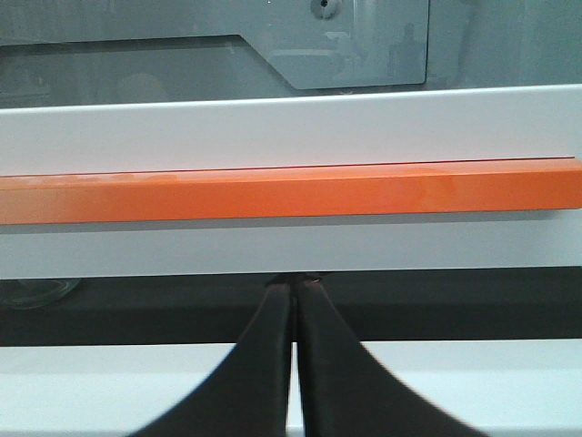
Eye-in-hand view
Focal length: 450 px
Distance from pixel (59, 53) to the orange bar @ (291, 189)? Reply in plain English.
The estimated distance from pixel (59, 53) to the orange bar @ (291, 189) is 92.1 cm.

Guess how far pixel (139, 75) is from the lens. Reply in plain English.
Pixel (139, 75) appears at a camera distance of 95.6 cm.

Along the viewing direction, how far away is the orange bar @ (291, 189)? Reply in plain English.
From the viewpoint of this photo, the orange bar @ (291, 189) is 23.1 cm away.

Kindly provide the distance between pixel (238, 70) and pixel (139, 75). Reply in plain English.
In the real scene, pixel (238, 70) and pixel (139, 75) are separated by 21.2 cm, point to point.

